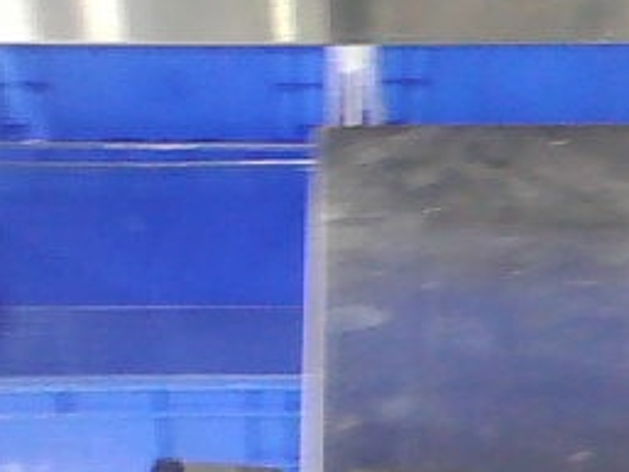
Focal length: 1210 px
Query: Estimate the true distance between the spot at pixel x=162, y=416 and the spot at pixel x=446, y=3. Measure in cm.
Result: 38.9cm
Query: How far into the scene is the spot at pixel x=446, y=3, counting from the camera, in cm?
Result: 60.8cm
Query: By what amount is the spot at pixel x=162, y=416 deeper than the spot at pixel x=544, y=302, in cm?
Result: 34.8cm
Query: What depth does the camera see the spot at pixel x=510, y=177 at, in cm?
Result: 59.2cm
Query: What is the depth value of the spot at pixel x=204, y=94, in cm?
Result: 142.6cm
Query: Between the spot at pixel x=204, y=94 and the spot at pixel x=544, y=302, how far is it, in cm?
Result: 96.6cm
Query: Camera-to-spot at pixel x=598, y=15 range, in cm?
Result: 61.0cm
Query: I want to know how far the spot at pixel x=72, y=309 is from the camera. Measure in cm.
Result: 126.1cm
